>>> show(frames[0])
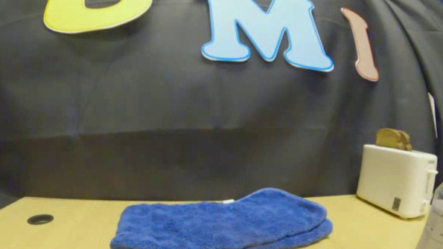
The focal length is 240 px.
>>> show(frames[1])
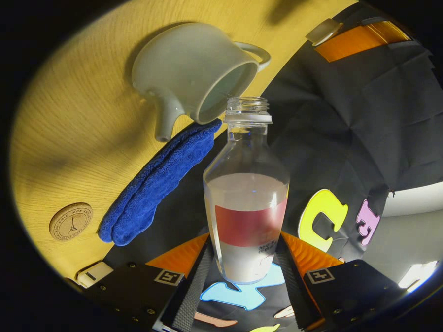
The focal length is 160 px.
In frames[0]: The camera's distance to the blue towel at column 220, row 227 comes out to 33 cm.
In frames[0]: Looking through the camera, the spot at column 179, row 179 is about 55 cm away.
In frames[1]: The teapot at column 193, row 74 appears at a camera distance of 5 cm.
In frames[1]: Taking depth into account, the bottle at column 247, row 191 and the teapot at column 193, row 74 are 7 cm apart.
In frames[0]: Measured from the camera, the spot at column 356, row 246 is 31 cm away.
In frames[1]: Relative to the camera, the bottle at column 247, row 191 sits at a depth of 8 cm.
